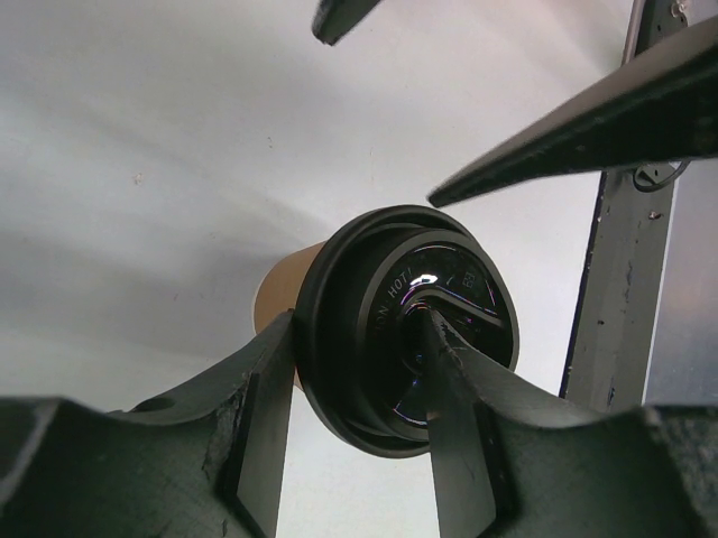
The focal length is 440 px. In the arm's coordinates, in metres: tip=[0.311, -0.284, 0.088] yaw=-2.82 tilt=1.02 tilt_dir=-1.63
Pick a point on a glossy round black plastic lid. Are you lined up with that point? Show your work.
Glossy round black plastic lid: at (448, 303)
Spot straight below the gripper: (357, 324)
Error right in the picture ≈ 0.022 m
Error up in the picture ≈ 0.007 m
Picture right, in the arm's axes = (cos(yaw), sin(yaw)) = (cos(-2.82), sin(-2.82)) = (-0.949, -0.316)
Picture up, in the arm's axes = (-sin(yaw), cos(yaw)) = (0.316, -0.949)
Move = error right × picture right + error up × picture up = 0.022 × (-0.949, -0.316) + 0.007 × (0.316, -0.949) = (-0.019, -0.014) m
Target = tip + move = (0.311, -0.284) + (-0.019, -0.014) = (0.292, -0.298) m
Distance to move = √((-0.019)² + (-0.014)²) = 0.024 m
Lined up (within 0.02 m)? 0.024 ≥ 0.02, so no
